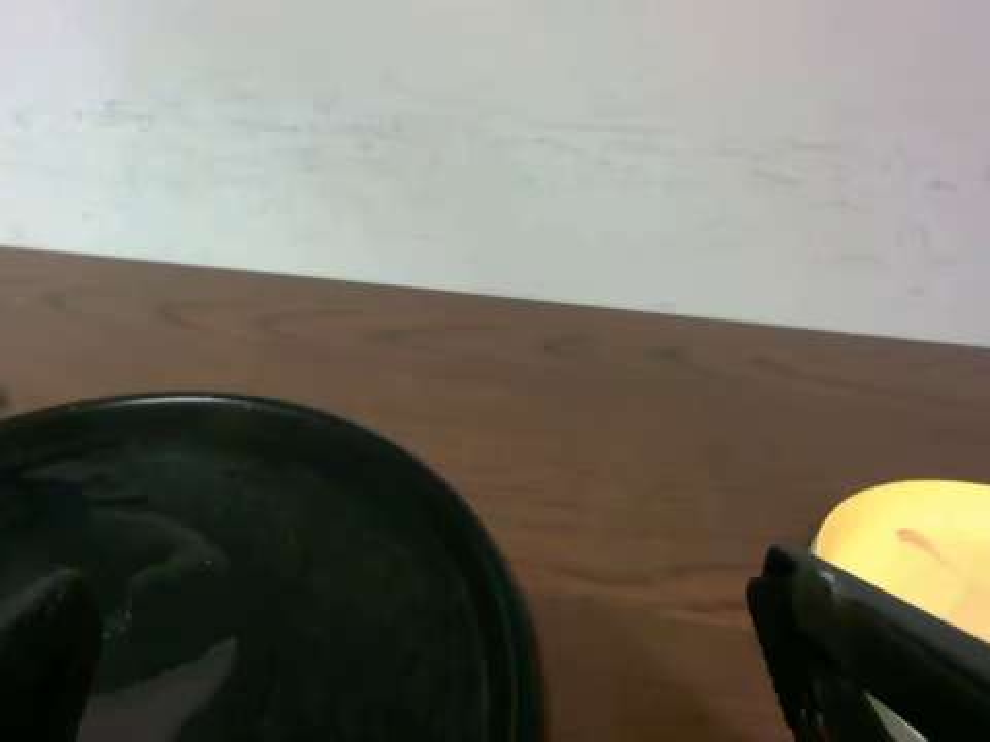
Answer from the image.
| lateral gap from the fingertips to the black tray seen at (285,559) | left: 5.9cm |
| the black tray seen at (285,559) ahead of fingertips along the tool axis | 18.0cm |
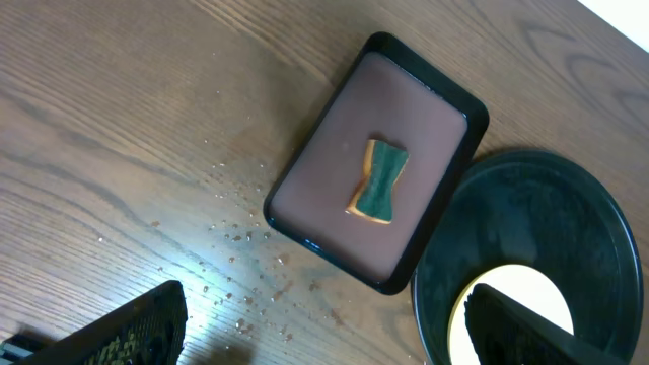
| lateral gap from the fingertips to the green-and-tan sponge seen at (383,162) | right: 6.9cm |
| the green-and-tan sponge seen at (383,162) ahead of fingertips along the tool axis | 29.7cm |
